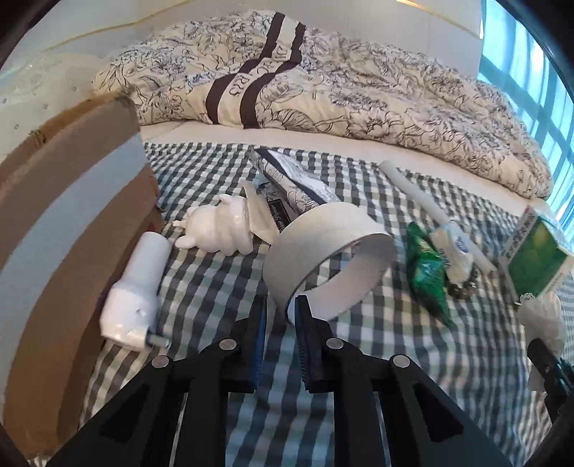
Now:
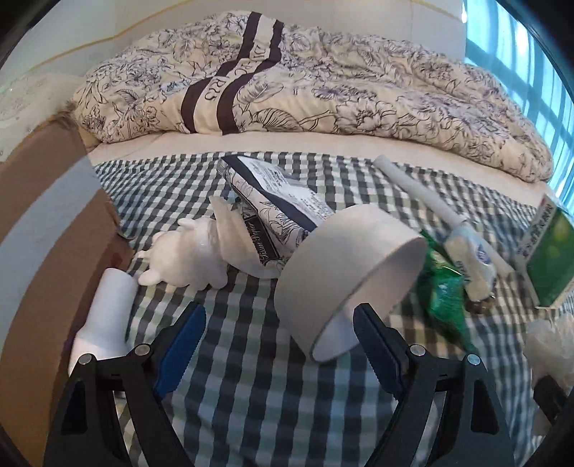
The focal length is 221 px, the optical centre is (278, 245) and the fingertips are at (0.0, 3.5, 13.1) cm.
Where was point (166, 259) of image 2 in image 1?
[201, 227]
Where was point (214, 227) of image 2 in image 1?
[246, 205]
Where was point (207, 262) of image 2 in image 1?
[238, 232]
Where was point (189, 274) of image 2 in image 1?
[221, 241]
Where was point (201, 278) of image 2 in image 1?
[231, 246]
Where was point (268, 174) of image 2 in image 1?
[292, 166]
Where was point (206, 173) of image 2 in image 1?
[231, 162]
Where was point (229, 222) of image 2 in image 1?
[256, 203]
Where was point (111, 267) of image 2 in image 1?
[150, 231]
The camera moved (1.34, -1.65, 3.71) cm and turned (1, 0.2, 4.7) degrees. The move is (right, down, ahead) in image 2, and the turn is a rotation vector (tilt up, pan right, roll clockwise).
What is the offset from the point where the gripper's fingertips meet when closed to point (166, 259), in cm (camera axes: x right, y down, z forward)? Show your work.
Match in image 1: (201, 227)
Lens distortion: too large to triangulate
Estimated depth: about 14.2 cm
Right of the camera: about -8.0 cm
Down from the camera: about 1.0 cm
Offset = (right, down, depth) - fingertips = (-8.0, 1.0, 14.2) - (0.0, 3.5, 13.1) = (-8.0, -2.5, 1.1) cm
Between the fingers? no
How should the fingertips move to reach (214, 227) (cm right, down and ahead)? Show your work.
Match in image 1: (246, 205)
Lens distortion: small
Without the rotation = (246, 205) rotated by (-1, -0.2, -4.7) degrees = (242, 212)
Shift in x = 242 - 214 = 28 px
Pixels from centre = 242 - 278 = -36 px
Depth = (focal length * move right - pixels from centre * move ahead) / shift = (221 * 1.34 - (-36) * 3.71) / 28 = (296.14 - (-133.56)) / 28 = 429.7 / 28 = 15.3 cm
Right of the camera = (x - centre x) * depth / focal length = (214 - 278) * 15.3 / 221 = -4.4 cm
Down from the camera = (y - centre y) * depth / focal length = (227 - 245) * 15.3 / 221 = -1.2 cm
Offset = (right, down, depth) - fingertips = (-4.4, -1.2, 15.3) - (0.0, 3.5, 13.1) = (-4.4, -4.7, 2.2) cm
Between the fingers? no
